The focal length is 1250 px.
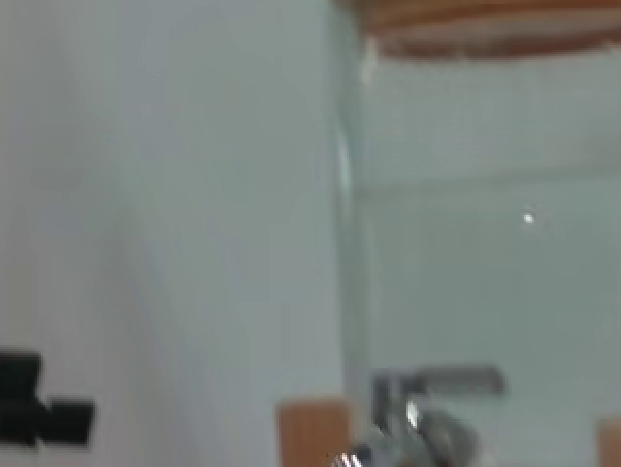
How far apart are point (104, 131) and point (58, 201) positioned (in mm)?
119

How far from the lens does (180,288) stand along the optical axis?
105.7cm

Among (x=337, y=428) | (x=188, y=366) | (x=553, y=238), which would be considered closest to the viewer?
(x=553, y=238)

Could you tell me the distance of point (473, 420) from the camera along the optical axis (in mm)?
448

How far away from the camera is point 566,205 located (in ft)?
1.447

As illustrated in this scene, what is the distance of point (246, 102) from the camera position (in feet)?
3.151

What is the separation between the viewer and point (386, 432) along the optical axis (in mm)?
440

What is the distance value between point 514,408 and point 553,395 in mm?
15

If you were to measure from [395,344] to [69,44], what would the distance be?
803 mm

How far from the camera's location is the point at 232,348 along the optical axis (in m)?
0.998

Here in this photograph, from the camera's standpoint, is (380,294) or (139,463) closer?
(380,294)

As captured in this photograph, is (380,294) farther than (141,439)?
No

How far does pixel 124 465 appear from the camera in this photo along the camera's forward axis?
3.805 ft

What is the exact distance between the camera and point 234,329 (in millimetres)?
994

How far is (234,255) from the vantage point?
98.6cm

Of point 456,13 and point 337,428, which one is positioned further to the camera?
point 337,428

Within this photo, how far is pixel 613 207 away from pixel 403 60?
0.095 m

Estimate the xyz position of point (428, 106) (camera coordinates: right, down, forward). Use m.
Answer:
(0.043, -0.047, 0.457)

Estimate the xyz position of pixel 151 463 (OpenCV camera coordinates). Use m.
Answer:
(-0.139, 0.202, 1.120)

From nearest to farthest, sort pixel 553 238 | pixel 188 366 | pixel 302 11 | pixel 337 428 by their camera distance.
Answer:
pixel 553 238, pixel 337 428, pixel 302 11, pixel 188 366

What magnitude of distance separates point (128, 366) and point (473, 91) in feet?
2.442

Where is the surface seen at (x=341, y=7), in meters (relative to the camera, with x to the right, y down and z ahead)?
(0.012, -0.087, 0.481)

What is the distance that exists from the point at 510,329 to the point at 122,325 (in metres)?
0.741
